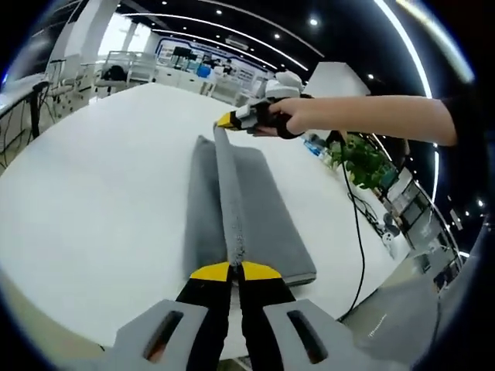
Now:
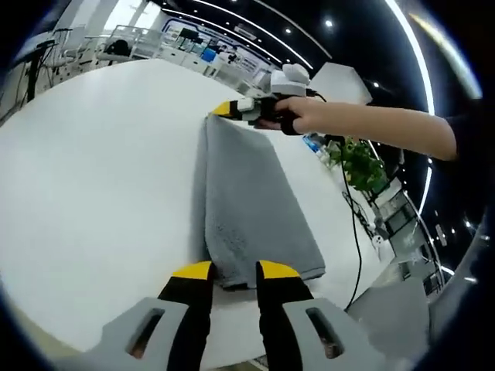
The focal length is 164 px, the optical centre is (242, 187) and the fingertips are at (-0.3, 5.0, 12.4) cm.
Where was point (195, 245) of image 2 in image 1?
[188, 254]
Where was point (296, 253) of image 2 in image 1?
[286, 259]
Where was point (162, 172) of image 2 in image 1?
[160, 194]
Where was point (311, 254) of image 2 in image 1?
[301, 260]
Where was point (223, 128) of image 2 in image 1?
[213, 148]
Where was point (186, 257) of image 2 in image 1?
[180, 265]
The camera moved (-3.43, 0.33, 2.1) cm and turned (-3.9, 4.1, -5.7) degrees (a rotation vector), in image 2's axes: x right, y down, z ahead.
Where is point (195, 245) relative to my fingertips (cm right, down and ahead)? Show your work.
Same point in image 1: (188, 254)
Lens distortion: too large to triangulate
Estimated depth ~ 14.6 cm
Right of the camera ~ -4.5 cm
Down from the camera ~ 5.5 cm
From the fingertips = (right, down, depth) - fingertips = (-4.5, 5.5, 14.6) - (-0.3, 5.0, 12.4) = (-4.2, 0.5, 2.2) cm
Between the fingers? no
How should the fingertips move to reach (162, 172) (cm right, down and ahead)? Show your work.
Same point in image 1: (160, 194)
Lens distortion: too large to triangulate
Estimated depth ~ 18.1 cm
Right of the camera ~ -9.5 cm
Down from the camera ~ -1.8 cm
From the fingertips = (right, down, depth) - fingertips = (-9.5, -1.8, 18.1) - (-0.3, 5.0, 12.4) = (-9.2, -6.8, 5.7) cm
Between the fingers? no
